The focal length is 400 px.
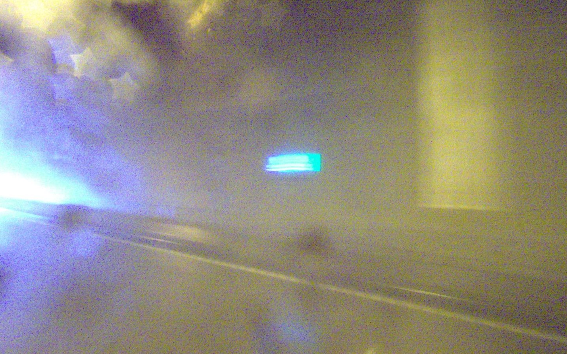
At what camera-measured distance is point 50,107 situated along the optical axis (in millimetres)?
13276

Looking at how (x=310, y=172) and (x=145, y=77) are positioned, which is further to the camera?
(x=145, y=77)

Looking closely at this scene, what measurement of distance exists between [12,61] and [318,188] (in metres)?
11.6

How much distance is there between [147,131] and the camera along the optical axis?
9.98m

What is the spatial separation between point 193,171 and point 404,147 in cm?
479

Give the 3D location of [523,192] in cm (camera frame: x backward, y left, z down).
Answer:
(-526, -298, 17)

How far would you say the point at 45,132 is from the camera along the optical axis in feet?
46.1

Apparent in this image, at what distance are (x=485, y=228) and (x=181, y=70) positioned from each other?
6688mm

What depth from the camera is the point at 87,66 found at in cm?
1104

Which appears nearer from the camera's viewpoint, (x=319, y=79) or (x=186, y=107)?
(x=319, y=79)

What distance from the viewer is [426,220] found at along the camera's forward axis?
5906 millimetres

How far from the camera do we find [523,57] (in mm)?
5195

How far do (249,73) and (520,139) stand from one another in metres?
4.63

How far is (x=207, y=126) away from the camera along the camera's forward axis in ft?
28.5

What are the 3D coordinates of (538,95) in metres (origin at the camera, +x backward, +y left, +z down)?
(-5.15, -3.12, -0.99)

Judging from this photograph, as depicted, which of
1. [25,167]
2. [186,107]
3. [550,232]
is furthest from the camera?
[25,167]

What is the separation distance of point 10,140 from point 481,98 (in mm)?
18323

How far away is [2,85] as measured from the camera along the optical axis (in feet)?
49.0

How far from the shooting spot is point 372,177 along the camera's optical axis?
6380 mm

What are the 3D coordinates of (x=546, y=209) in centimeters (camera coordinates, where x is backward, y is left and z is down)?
(-510, -315, 37)

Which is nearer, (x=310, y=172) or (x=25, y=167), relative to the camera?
(x=310, y=172)

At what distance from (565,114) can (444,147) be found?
54.2 inches

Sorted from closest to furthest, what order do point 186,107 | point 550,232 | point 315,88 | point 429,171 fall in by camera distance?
point 550,232 → point 429,171 → point 315,88 → point 186,107
